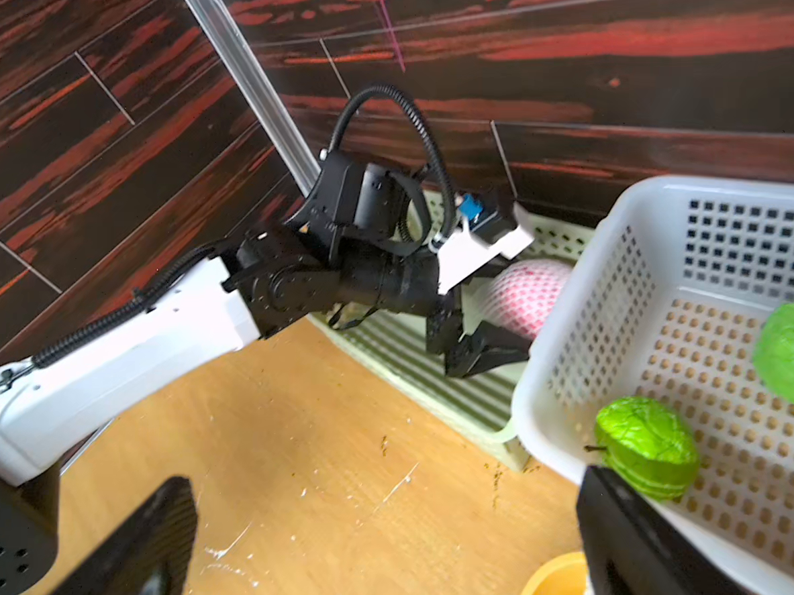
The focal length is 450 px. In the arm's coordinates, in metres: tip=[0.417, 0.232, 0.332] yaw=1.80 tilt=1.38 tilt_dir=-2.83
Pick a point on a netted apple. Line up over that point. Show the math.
Netted apple: at (528, 294)
Going straight down, the gripper lands: below the picture
Gap right in the picture ~ 0.049 m
Gap up in the picture ~ 0.254 m
Picture right, in the arm's axes = (cos(yaw), sin(yaw)) = (cos(1.80), sin(1.80)) = (-0.227, 0.974)
Picture up, in the arm's axes = (-sin(yaw), cos(yaw)) = (-0.974, -0.227)
Move = gap right * picture right + gap up * picture up = 0.049 * (-0.227, 0.974) + 0.254 * (-0.974, -0.227) = (-0.259, -0.010) m
New position = tip + move = (0.417, 0.232) + (-0.259, -0.010) = (0.158, 0.222) m
Distance to move = sqrt((-0.259)**2 + (-0.010)**2) = 0.259 m
Lined up already (within 0.02 m)? 0.259 >= 0.02, so no
